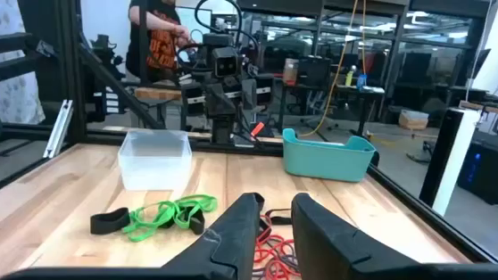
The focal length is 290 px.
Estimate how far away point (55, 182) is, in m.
0.509
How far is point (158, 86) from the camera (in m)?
1.819
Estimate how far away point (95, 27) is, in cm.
312.0
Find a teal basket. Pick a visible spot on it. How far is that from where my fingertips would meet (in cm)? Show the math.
Where the fingertips would meet: pixel (279, 208), depth ~ 10.9 cm
Teal basket: pixel (328, 160), depth ~ 62.3 cm
Forward = object depth - fingertip depth = 62.3 - 10.9 = 51.4 cm
Right of the fingertips ~ 15.6 cm
Down from the fingertips ~ -1.4 cm
Total distance = sqrt(forward**2 + right**2 + down**2) = sqrt(51.4**2 + 15.6**2 + (-1.4)**2) = 53.7 cm
